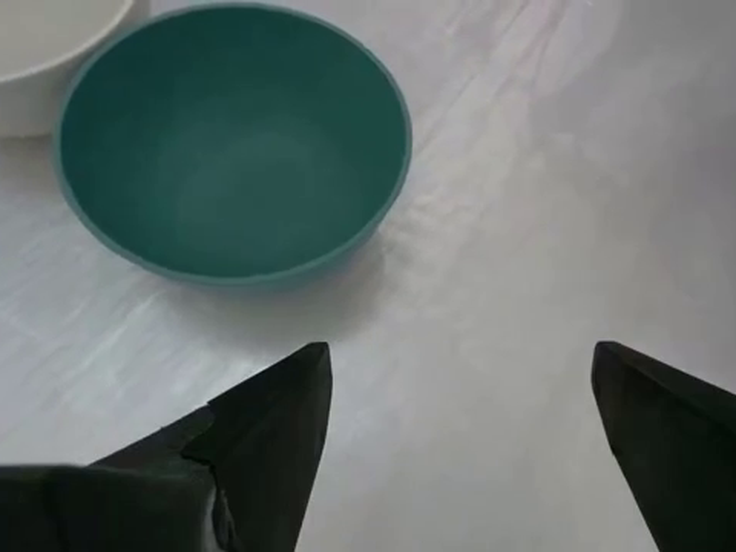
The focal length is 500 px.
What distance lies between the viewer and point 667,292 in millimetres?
286

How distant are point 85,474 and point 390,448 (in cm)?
21.1

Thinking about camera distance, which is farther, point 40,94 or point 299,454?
point 40,94

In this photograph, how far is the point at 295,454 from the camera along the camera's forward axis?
0.279 ft

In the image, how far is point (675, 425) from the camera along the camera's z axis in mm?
73

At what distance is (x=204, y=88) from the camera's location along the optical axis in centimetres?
26.3

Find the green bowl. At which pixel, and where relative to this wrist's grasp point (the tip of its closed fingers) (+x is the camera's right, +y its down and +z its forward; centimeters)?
(229, 146), offset (-9.6, -9.1, 17.1)

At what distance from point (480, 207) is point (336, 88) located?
4.32 inches

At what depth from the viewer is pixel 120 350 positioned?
0.817 ft

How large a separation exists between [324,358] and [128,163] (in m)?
0.19

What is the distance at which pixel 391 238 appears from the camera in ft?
0.94

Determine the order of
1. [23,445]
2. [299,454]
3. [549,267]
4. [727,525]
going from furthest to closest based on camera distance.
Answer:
1. [549,267]
2. [23,445]
3. [299,454]
4. [727,525]

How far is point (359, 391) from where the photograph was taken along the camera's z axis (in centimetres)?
24.9

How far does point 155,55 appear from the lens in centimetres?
23.9

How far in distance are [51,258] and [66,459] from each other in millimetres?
101

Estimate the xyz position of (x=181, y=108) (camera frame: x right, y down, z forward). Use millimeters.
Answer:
(-94, -85, 261)

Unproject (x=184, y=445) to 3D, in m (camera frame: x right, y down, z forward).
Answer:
(-0.023, 0.022, 0.065)

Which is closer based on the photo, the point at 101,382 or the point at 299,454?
the point at 299,454
